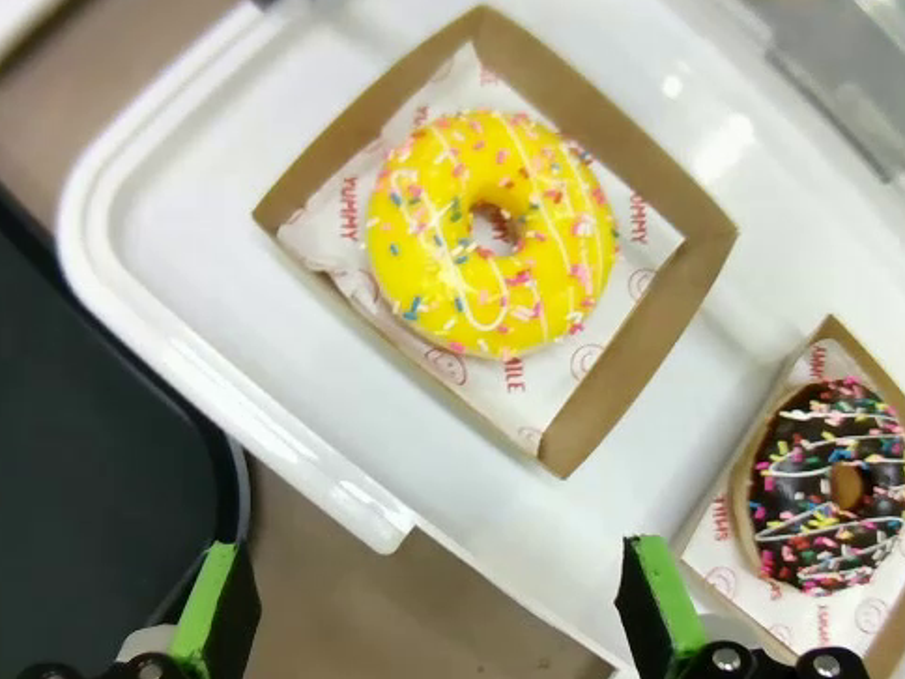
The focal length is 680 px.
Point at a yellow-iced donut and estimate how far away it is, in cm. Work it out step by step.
Location: (487, 303)
Edges: (439, 118), (536, 345)
Size in pixels = sqrt((536 - 439)**2 + (345 - 118)**2) = 247 px
True size ~ 8.8 cm
Depth = focal length * true size / size in pixels = 680 * 8.8 / 247 = 24.2 cm
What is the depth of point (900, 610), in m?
0.270
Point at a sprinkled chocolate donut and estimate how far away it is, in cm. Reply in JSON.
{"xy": [827, 513], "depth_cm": 24.2}
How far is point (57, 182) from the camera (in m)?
0.233
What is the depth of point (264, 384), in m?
0.233
